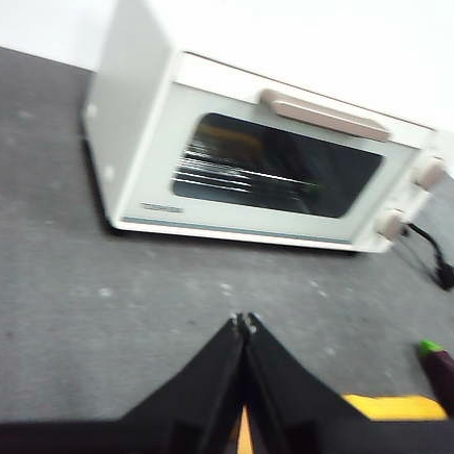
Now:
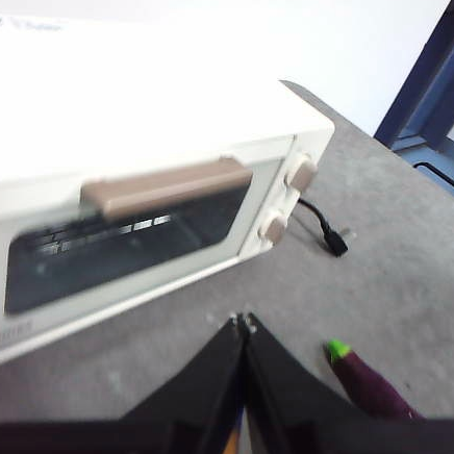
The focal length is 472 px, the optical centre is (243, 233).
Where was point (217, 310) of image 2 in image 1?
[320, 281]
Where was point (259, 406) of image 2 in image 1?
on the gripper
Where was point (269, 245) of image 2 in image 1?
[382, 245]
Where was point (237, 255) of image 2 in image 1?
[350, 242]
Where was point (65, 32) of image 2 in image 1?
[265, 23]
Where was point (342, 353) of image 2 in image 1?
[434, 349]
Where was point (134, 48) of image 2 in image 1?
[313, 46]
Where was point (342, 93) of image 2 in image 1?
out of view
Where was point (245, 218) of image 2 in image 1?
[368, 200]
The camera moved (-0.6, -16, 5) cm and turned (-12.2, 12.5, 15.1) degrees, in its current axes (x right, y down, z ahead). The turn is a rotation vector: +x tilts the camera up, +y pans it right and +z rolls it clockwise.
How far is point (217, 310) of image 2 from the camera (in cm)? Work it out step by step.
Same point in image 1: (320, 281)
Lens distortion: small
Without the rotation = (320, 281) rotated by (12.2, -12.5, -15.1) degrees = (214, 173)
Shift in y = 173 − 310 = -137 px
Pixels from centre = 173 − 233 = -60 px
Depth = (focal length × move down − pixels from centre × move ahead) ÷ shift = (472 × (-16) − (-60) × 5) ÷ (-137) = (-7552 − (-300)) ÷ (-137) = -7252 ÷ (-137) = 52.9 cm
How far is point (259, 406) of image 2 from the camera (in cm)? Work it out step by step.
Same point in image 1: it moves with the camera, so can't triangulate
Depth by eye ≈ 9.6 cm
